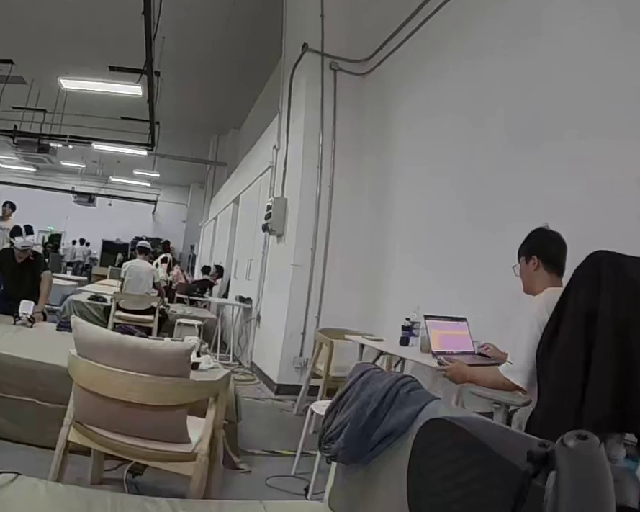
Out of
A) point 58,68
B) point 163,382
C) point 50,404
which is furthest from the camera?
point 58,68

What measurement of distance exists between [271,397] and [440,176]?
2.314 m

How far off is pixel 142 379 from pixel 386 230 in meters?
2.724

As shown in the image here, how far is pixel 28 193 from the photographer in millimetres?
6378

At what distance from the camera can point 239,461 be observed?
6.710ft

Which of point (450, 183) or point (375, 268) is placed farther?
point (375, 268)

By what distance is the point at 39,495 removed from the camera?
66.4cm

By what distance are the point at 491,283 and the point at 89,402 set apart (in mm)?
2129

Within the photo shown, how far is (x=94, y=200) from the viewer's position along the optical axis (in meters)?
6.847

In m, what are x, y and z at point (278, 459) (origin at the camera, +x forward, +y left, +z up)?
(2.264, 0.175, -1.196)

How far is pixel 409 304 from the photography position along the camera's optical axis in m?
3.072

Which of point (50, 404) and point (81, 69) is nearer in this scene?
point (50, 404)

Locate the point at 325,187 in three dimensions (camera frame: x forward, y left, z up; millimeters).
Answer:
(3856, -59, 632)

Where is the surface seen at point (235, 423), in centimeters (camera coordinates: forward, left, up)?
(202.9, 39.9, -88.3)

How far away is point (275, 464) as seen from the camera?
2183 millimetres

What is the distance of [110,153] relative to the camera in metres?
6.974

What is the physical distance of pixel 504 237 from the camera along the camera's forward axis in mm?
2266

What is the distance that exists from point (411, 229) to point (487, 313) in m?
1.049

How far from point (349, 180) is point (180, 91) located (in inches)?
228.29

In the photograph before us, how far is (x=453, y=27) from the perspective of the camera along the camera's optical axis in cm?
271.0

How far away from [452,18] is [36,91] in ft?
28.567

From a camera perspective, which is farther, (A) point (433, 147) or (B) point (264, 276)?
(B) point (264, 276)

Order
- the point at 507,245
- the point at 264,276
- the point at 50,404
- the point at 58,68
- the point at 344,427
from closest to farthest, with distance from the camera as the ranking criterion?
the point at 344,427
the point at 50,404
the point at 507,245
the point at 264,276
the point at 58,68
